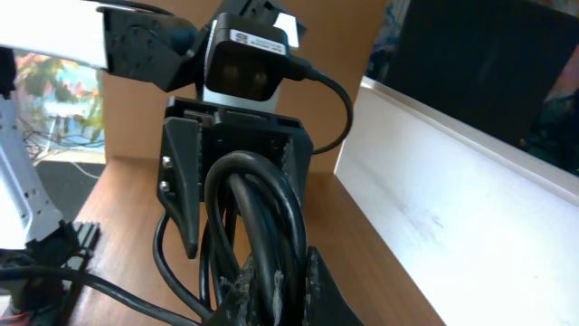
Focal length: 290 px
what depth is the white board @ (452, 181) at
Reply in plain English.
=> Around 26.1 inches.
